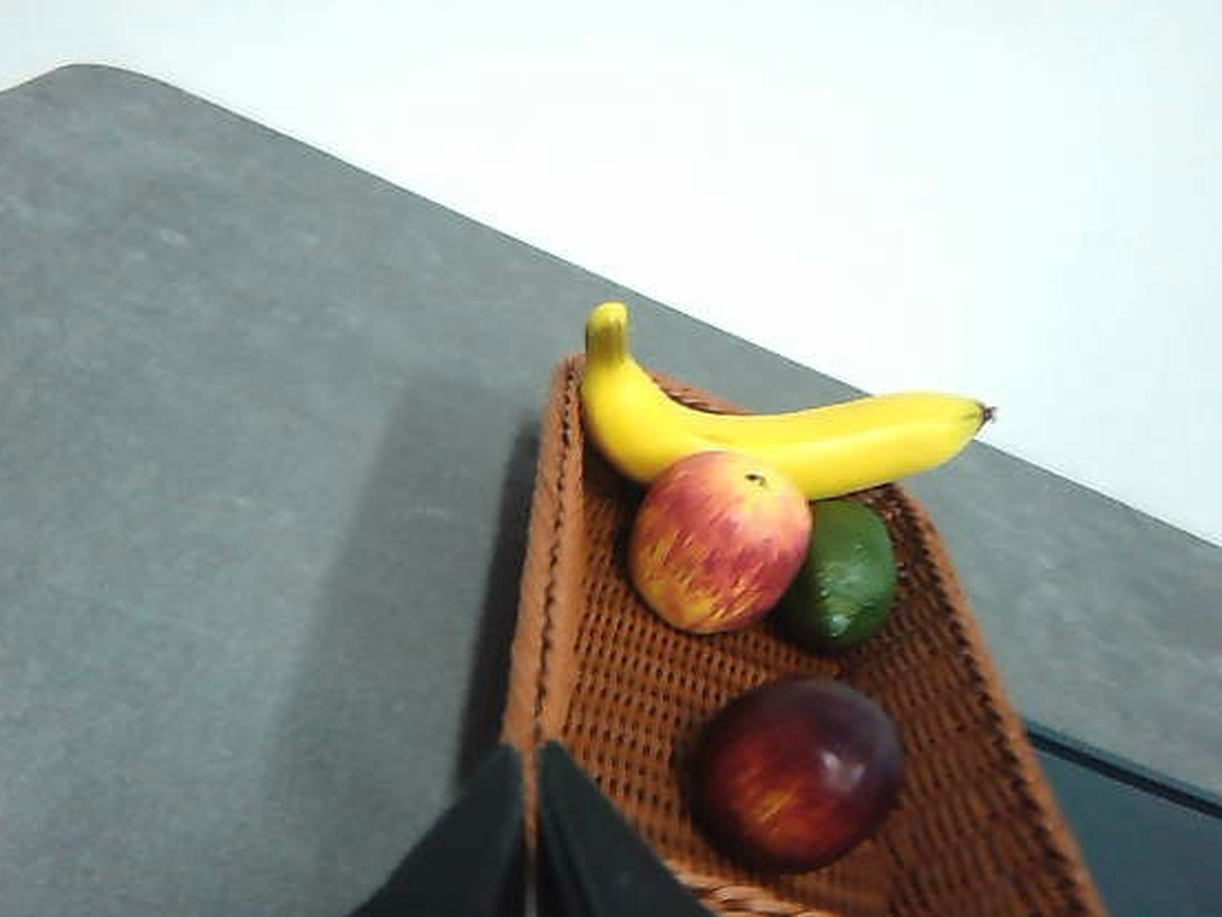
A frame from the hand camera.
> Quick one: is the plum at pixel column 801, row 770 under 1 inch wide? (yes/no)
No.
